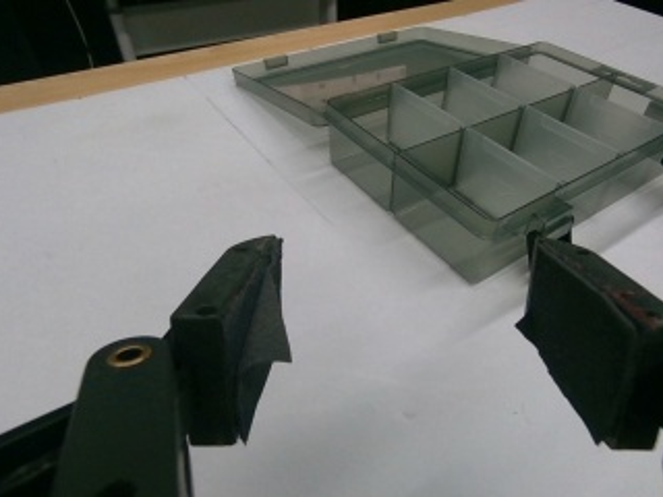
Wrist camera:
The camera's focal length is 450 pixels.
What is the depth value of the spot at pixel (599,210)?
I'd estimate 9.7 in.
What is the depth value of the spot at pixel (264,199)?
I'd estimate 10.2 in.
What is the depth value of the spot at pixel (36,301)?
I'd estimate 8.1 in.
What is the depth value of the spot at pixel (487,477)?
I'd estimate 5.8 in.
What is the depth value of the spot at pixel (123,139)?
I'd estimate 12.1 in.
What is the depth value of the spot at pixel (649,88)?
I'd estimate 11.0 in.
